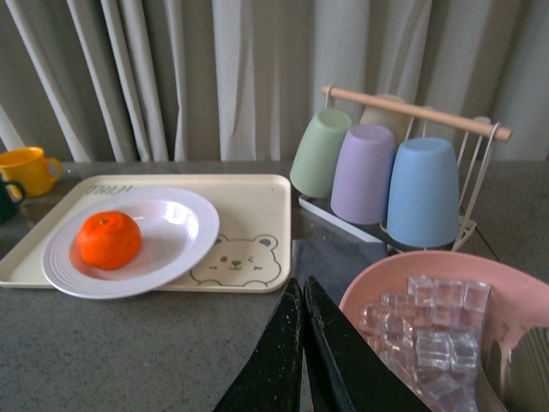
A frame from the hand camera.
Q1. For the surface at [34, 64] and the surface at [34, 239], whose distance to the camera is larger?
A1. surface at [34, 64]

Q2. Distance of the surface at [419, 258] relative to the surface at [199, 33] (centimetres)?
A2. 49.4

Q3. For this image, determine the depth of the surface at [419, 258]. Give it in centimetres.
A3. 30.7

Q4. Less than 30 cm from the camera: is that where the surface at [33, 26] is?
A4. no

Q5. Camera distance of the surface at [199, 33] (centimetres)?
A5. 56.3

